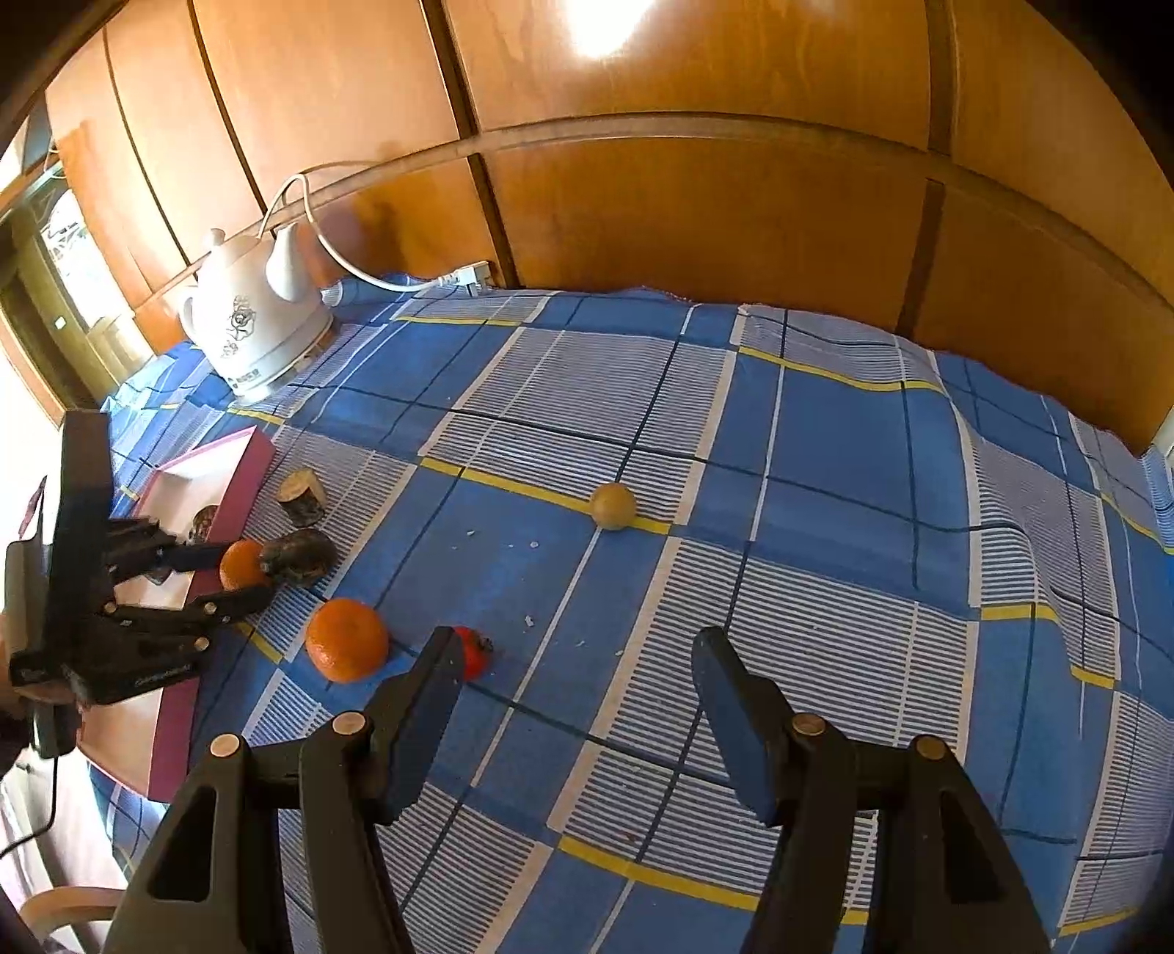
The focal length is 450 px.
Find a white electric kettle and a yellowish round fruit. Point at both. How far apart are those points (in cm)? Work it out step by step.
White electric kettle: pixel (254, 323), depth ≈ 33.5 cm
Yellowish round fruit: pixel (613, 505), depth ≈ 22.2 cm
Gap across the image ≈ 38.7 cm
Depth gap = 33.5 - 22.2 = 11.3 cm
Straight-line distance = √(gap across the image² + depth gap²) = √(38.7² + 11.3²) = 40.3 cm
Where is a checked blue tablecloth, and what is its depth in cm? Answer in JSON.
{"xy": [808, 514], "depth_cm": 21.6}
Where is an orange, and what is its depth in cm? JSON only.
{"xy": [241, 563], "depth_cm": 21.7}
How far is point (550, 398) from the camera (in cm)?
29.8
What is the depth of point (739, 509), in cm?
22.5
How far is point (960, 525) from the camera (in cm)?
18.5
